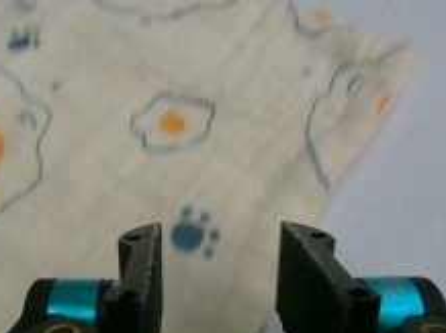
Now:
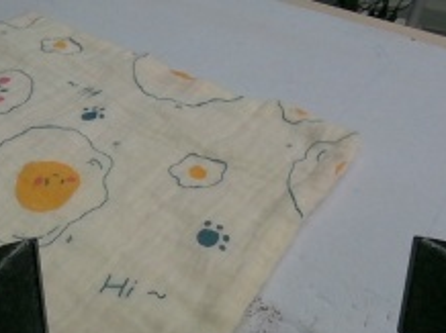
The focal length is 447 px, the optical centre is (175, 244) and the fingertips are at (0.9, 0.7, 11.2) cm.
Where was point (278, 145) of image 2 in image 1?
[291, 72]
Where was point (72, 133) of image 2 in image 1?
out of view
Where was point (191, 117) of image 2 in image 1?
[163, 36]
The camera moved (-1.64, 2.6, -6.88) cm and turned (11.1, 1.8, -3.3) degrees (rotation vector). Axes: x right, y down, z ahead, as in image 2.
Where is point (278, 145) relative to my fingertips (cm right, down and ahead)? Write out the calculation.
In image 1: (291, 72)
Lens distortion: small
Corrected for the turn = (291, 72) rotated by (-11.1, -1.8, 3.3) degrees = (277, 173)
Disparity in y = 173 - 145 = 28 px
Pixels from centre = 173 - 244 = -71 px
Depth = (focal length * move down - pixels from centre * move ahead) / disparity = (447 * 2.6 - (-71) * (-6.88)) / 28 = (1162.2 - 488.48) / 28 = 673.72 / 28 = 24.1 cm
Right of the camera = (x - centre x) * depth / focal length = (278 - 175) * 24.1 / 447 = 5.6 cm
Down from the camera = (y - centre y) * depth / focal length = (145 - 244) * 24.1 / 447 = -5.3 cm
From the fingertips = (right, down, depth) - fingertips = (5.6, -5.3, 24.1) - (0.9, 0.7, 11.2) = (4.7, -6.0, 12.9) cm
Between the fingers? no
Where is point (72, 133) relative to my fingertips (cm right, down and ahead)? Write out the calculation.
In image 1: out of view, so can't triangulate
Estimated depth ~ 25.5 cm
Right of the camera = (x - centre x) * depth / focal length = (72 - 175) * 25.5 / 447 = -5.9 cm
Down from the camera = (y - centre y) * depth / focal length = (133 - 244) * 25.5 / 447 = -6.3 cm
From the fingertips = (right, down, depth) - fingertips = (-5.9, -6.3, 25.5) - (0.9, 0.7, 11.2) = (-6.8, -7.0, 14.3) cm
Between the fingers? no
